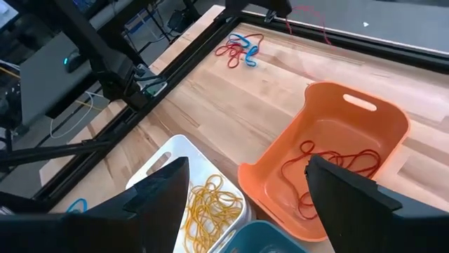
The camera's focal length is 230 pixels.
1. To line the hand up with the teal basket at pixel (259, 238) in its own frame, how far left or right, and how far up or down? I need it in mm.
The in-plane displacement from the gripper axis to the teal basket at pixel (259, 238) amounts to 29 mm right and 189 mm down.
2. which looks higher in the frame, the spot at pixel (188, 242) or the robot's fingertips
In the frame, the robot's fingertips appear higher than the spot at pixel (188, 242).
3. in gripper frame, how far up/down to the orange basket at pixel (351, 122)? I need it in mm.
It's 65 mm down in the gripper's frame.
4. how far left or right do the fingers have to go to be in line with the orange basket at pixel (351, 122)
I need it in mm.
It's 183 mm right.
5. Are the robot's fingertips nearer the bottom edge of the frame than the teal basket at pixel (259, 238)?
No.
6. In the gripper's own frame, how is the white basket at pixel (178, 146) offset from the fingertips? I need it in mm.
It's 103 mm left, 123 mm down and 279 mm forward in the gripper's frame.
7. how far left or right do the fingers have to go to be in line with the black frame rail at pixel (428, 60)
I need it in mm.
It's 306 mm right.
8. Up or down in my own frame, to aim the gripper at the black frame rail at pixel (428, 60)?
It's up in the gripper's frame.
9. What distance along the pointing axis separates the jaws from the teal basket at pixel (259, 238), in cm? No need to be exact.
About 13 cm, forward only.
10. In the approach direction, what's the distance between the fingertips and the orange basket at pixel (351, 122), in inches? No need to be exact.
The orange basket at pixel (351, 122): 10 in.
